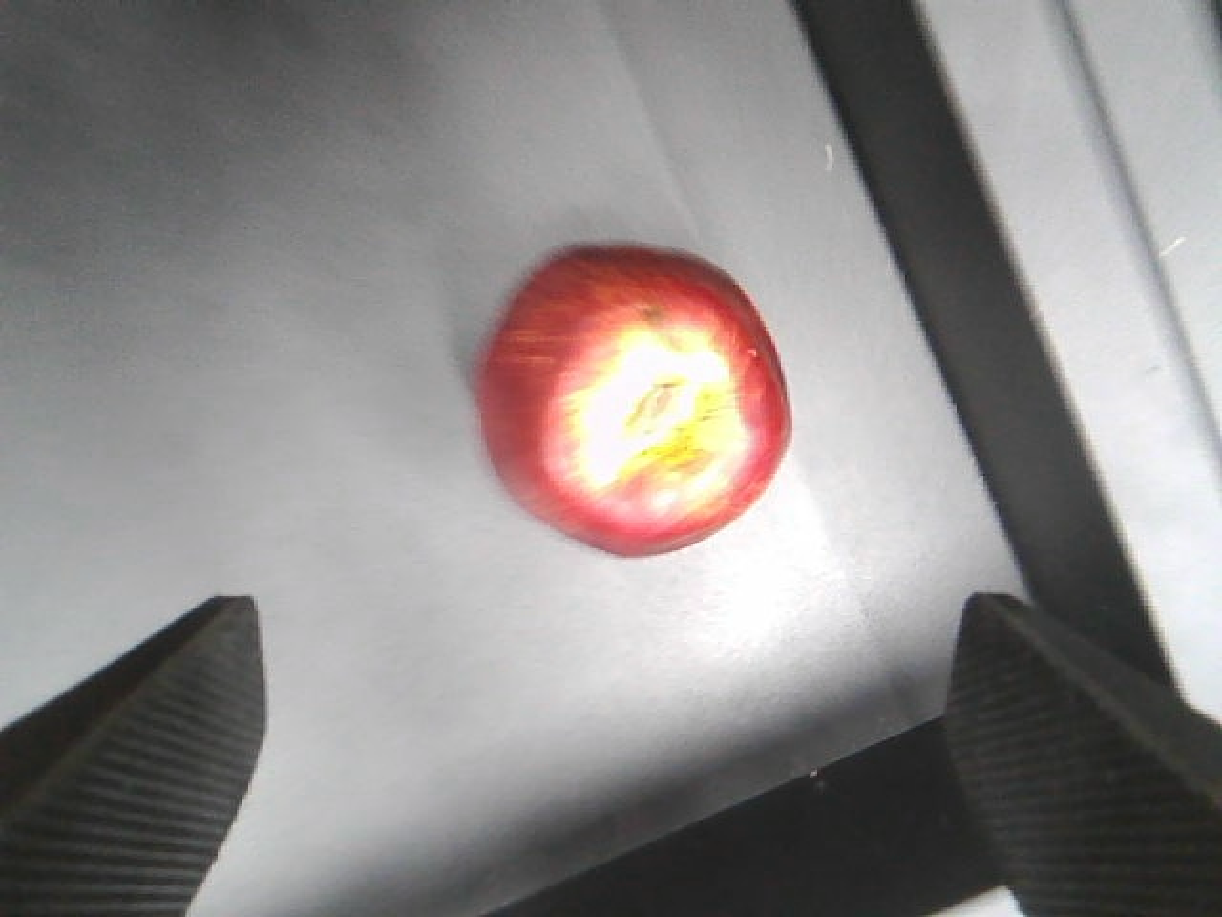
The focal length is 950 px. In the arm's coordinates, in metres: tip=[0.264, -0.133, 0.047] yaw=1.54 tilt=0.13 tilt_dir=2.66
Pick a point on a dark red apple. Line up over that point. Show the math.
Dark red apple: at (634, 402)
Going straight down, the gripper lands at: (585, 485)
Error right in the image ≈ 0.009 m
Error up in the image ≈ 0.018 m
Image right, in the arm's axes = (cos(yaw), sin(yaw)) = (cos(1.54), sin(1.54)) = (0.031, 1.000)
Image up, in the arm's axes = (-sin(yaw), cos(yaw)) = (-1.000, 0.031)
Move = error right × image right + error up × image up = 0.009 × (0.031, 1.000) + 0.018 × (-1.000, 0.031) = (-0.018, 0.010) m
Goal = tip + move = (0.264, -0.133) + (-0.018, 0.010) = (0.246, -0.123) m
Distance to move = √((-0.018)² + 0.010²) = 0.021 m
Already lined up (within 0.02 m)? 0.021 ≥ 0.02, so no
